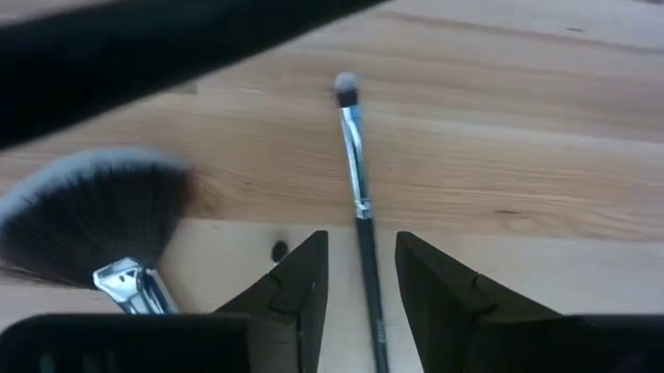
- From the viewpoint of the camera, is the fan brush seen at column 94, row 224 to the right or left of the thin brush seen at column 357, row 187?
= left
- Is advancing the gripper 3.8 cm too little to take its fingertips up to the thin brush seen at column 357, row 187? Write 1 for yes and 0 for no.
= 0
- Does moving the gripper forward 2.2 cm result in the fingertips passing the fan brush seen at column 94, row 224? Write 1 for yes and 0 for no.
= 1
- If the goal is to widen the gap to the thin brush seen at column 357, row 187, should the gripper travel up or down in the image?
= down
